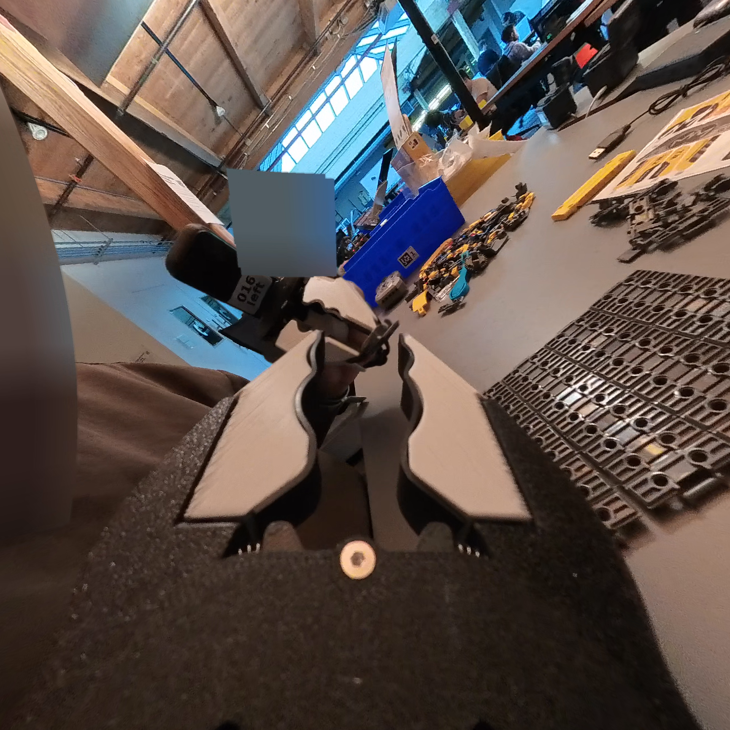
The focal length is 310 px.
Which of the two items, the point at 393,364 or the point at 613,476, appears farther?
the point at 393,364

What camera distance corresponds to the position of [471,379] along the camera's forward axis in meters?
0.269

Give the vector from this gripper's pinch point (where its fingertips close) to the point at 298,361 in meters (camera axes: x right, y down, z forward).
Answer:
(-0.024, 0.013, -0.042)

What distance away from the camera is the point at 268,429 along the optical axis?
0.271 feet

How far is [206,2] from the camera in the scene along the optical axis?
298.4 cm

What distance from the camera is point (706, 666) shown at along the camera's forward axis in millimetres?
92

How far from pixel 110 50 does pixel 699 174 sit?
316.1 cm

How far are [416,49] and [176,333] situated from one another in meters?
5.803

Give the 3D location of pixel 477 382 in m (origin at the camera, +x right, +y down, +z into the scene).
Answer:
(0.095, 0.015, 0.259)

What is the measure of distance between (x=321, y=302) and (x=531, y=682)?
0.202 meters

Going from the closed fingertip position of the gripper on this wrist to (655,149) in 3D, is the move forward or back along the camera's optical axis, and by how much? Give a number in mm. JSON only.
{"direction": "forward", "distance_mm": 153}

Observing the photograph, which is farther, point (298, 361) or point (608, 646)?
point (298, 361)

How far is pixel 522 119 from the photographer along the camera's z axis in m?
3.861

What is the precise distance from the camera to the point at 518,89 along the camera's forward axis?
7.511 ft

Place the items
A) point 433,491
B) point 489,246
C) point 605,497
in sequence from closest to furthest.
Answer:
point 433,491, point 605,497, point 489,246

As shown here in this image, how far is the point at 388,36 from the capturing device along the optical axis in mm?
4965

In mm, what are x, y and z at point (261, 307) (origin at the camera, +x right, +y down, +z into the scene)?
(-97, -54, 288)

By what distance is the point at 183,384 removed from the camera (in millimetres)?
380

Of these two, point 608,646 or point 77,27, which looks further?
point 77,27

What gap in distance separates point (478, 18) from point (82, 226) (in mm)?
6395

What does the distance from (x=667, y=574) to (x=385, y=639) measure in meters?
0.129

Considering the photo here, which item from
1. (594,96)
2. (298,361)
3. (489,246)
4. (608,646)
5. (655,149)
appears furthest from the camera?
(594,96)

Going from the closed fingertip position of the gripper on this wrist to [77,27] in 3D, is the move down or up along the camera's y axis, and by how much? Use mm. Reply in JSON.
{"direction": "up", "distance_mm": 1993}

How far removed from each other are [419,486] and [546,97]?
2.803ft

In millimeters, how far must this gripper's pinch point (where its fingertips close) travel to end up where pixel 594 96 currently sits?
739

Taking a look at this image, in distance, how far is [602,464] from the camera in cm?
14.4

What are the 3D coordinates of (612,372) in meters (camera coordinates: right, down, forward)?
(0.138, 0.004, 0.171)
